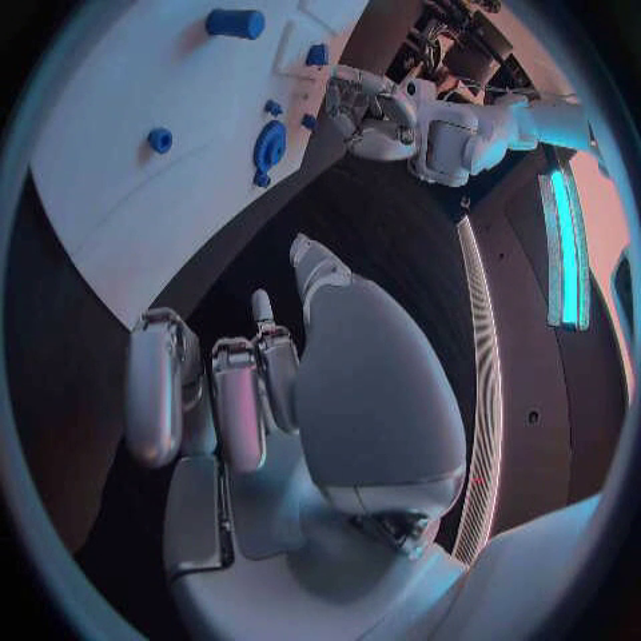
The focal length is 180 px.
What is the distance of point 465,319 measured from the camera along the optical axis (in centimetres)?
121.5

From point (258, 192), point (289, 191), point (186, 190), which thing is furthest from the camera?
point (289, 191)

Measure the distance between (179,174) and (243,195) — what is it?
128 millimetres

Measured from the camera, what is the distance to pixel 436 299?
3.704ft

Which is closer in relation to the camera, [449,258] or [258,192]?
[258,192]

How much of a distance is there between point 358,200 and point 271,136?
1.184 m

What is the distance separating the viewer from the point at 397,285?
40.34 inches

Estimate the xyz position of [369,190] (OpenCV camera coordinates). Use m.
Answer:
(0.439, -0.859, 1.301)

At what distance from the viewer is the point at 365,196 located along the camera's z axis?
48.69 inches

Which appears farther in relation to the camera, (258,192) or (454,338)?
(454,338)

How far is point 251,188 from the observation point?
0.239 metres

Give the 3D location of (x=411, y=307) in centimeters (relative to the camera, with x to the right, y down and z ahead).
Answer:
(58.7, -6.0, 100.9)

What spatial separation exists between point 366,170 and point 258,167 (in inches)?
65.10

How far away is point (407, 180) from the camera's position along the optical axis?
1734 mm

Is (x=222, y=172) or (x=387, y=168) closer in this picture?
(x=222, y=172)

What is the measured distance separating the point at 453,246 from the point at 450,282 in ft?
2.027

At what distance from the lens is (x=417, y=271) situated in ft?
3.769

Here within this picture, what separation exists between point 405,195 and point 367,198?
633mm

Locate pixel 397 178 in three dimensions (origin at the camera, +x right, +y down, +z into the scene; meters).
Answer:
(0.897, -1.256, 1.631)

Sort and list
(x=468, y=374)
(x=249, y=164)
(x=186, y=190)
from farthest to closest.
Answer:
(x=468, y=374) → (x=249, y=164) → (x=186, y=190)

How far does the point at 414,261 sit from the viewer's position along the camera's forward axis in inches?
46.45

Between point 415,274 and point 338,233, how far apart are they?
0.605 m

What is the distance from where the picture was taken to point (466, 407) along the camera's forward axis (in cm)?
93.2
